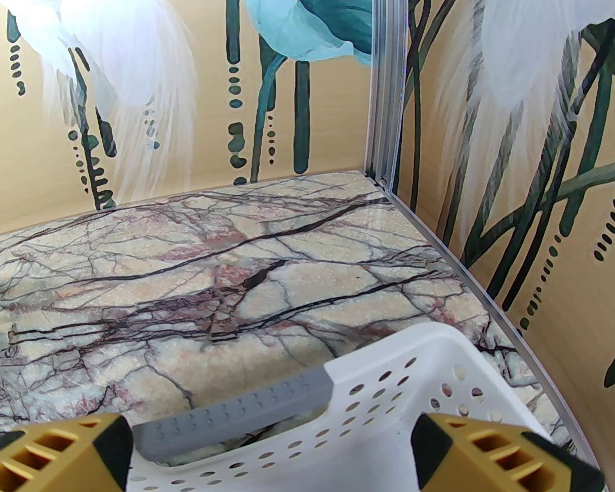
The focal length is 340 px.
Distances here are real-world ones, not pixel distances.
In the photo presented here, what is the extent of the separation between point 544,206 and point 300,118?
1.060 feet

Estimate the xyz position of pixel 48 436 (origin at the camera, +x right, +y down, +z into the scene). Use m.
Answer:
(-0.067, 0.052, 0.057)

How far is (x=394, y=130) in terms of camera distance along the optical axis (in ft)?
1.486

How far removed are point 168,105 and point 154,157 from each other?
0.072 m

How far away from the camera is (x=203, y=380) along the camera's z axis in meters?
0.207

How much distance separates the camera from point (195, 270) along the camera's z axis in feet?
0.964

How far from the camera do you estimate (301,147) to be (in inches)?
18.15

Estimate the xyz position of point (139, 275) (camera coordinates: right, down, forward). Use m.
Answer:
(-0.153, 0.027, 0.285)

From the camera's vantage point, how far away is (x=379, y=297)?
0.902 feet

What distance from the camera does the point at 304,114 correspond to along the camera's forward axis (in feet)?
1.424

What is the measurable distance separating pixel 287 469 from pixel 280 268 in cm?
17.8

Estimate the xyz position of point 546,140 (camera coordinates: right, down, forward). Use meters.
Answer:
(0.217, -0.091, 0.230)

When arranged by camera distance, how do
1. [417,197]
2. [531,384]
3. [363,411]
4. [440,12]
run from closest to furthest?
[363,411] → [531,384] → [440,12] → [417,197]

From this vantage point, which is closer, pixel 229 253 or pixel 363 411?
pixel 363 411

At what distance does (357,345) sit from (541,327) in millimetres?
202

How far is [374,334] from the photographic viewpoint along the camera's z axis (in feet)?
0.799

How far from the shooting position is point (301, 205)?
1.268 feet

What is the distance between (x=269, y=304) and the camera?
0.265 meters

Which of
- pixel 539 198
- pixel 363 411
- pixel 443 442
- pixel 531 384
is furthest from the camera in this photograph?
pixel 539 198

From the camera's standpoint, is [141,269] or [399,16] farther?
[399,16]

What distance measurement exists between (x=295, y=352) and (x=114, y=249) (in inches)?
8.64

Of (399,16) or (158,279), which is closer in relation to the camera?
(158,279)

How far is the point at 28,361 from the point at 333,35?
0.491m
